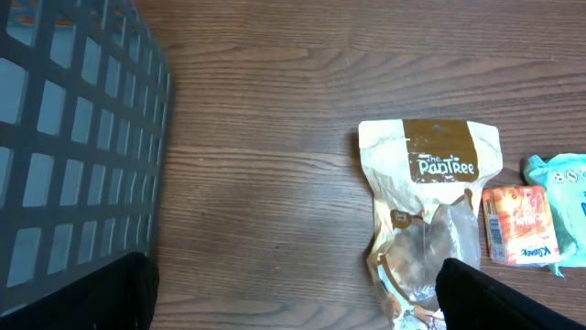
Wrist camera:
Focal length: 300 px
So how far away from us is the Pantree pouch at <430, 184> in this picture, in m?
0.274
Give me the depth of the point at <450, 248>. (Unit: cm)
27.1
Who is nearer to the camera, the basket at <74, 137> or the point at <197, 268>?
basket at <74, 137>
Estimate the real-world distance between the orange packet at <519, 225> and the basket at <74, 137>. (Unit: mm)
375
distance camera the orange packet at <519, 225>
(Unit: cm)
28.9
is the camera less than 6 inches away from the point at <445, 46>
No
